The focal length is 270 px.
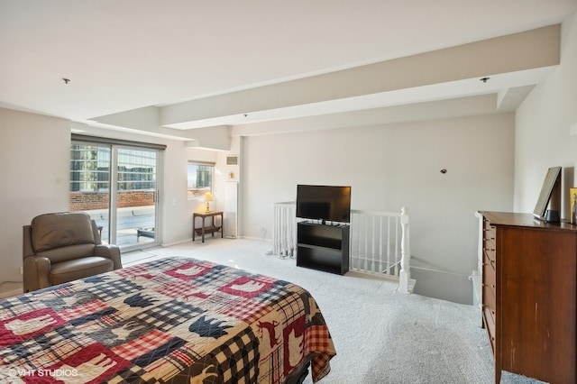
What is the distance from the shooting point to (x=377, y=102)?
11.4 feet

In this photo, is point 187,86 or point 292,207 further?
point 292,207

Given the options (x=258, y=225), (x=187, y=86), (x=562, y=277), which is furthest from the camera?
(x=258, y=225)

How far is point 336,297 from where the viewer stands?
352 centimetres

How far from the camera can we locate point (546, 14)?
1.80 metres

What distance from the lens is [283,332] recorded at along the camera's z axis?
1.65 meters

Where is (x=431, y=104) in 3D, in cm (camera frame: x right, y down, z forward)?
(242, -149, 461)

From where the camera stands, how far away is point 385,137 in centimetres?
525

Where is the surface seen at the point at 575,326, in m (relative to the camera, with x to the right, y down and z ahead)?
(1.76, 0.83, 1.67)

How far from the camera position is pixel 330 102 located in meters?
3.48

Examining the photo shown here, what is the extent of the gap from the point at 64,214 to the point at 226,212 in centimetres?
370

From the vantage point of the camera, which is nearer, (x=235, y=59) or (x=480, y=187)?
(x=235, y=59)

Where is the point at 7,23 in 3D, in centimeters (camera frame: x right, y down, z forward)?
(-172, -103, 166)

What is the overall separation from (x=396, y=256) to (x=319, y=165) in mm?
2482

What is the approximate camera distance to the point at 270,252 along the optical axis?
18.2ft

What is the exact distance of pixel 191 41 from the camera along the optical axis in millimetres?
1979

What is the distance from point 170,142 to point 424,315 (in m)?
5.65

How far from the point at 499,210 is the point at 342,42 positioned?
4.06 m

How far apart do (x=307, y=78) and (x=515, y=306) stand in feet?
10.2

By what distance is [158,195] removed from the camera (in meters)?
6.01

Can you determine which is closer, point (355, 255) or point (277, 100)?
point (277, 100)

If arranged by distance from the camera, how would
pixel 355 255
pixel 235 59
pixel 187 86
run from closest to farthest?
1. pixel 235 59
2. pixel 187 86
3. pixel 355 255

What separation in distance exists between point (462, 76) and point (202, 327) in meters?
3.07
